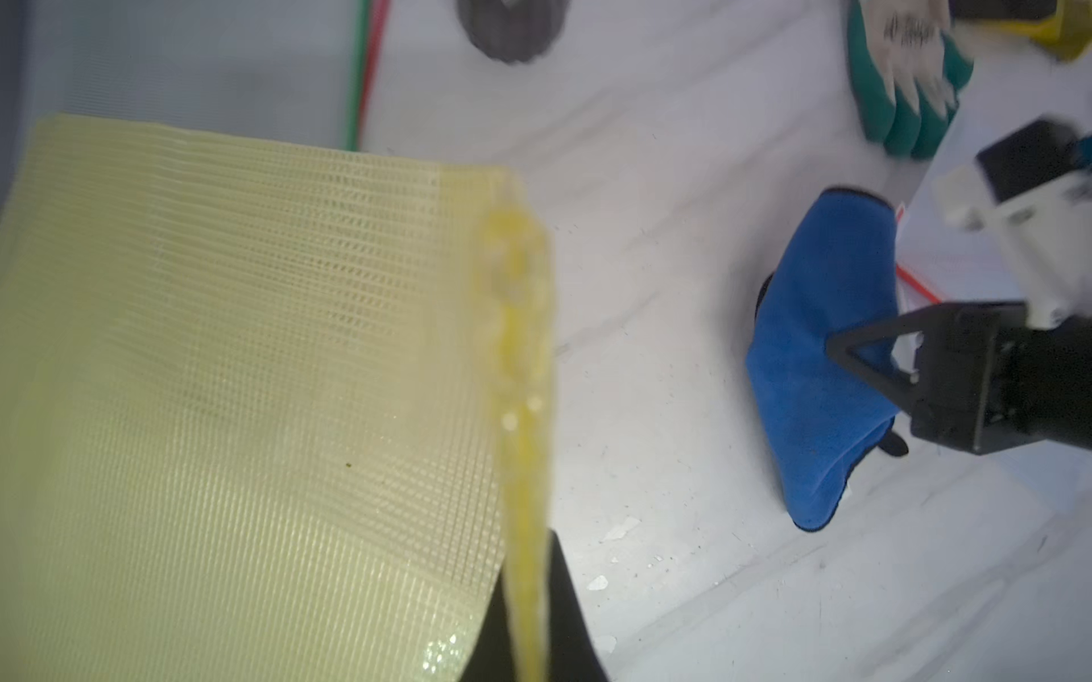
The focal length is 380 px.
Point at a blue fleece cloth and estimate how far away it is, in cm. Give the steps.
Pixel: (828, 418)
Edge pixels: (820, 195), (822, 527)
Apparent span = sqrt((822 - 820)**2 + (527 - 195)**2) = 332 px
Real span ~ 25.6 cm
Distance = focal length * real span / apparent span = 380 * 25.6 / 332 = 29.3 cm
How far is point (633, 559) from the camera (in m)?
0.340
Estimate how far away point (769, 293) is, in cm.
31.6
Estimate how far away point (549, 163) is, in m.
0.369
